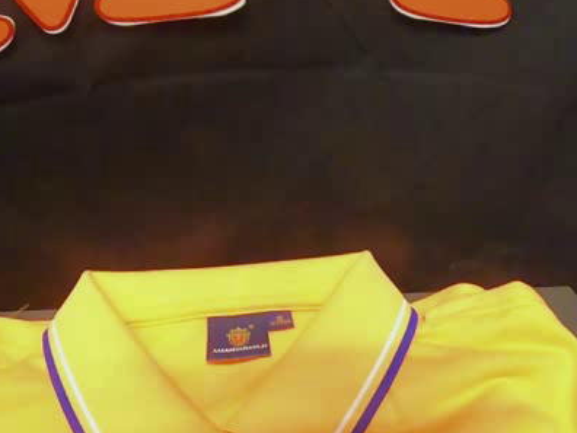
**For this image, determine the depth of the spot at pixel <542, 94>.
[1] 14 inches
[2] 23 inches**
2

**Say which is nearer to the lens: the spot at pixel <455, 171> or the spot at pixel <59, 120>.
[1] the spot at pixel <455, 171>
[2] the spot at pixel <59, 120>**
2

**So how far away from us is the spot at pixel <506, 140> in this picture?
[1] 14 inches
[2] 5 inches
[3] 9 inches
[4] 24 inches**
4

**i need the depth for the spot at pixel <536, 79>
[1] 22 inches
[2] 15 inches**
1

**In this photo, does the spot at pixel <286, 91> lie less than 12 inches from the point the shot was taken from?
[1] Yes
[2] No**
2

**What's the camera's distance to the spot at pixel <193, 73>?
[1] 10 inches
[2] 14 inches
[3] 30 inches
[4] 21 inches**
4

